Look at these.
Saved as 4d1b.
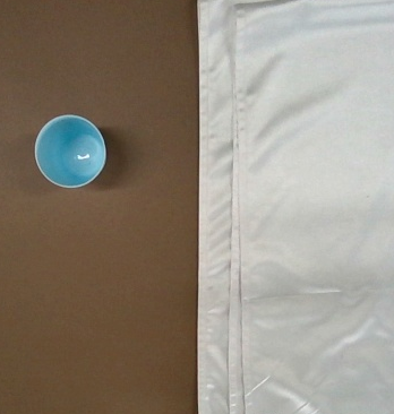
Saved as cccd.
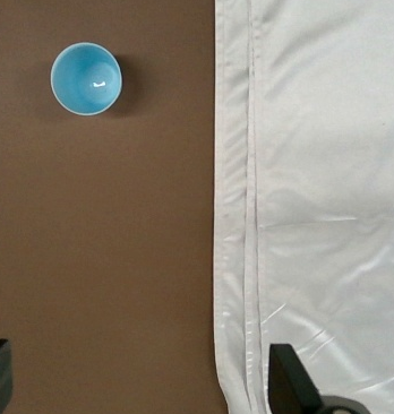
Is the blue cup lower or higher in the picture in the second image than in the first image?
Higher

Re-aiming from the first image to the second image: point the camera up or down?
Down

